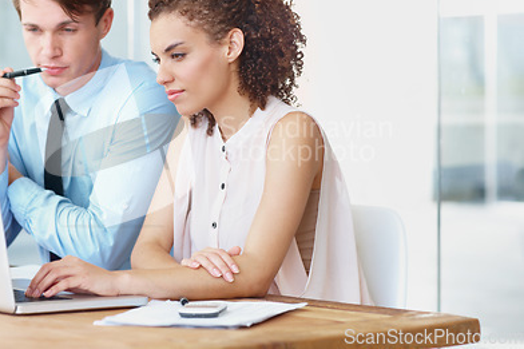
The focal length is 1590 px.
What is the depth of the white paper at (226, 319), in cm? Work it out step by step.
Edge pixels: (95, 323), (306, 303)
Actual size: about 29.7 cm
Size in the image = sqrt((306 - 95)^2 + (323 - 303)^2) = 212 px
Distance = focal length * actual size / size in the image = 1590 * 29.7 / 212 = 222.8 cm
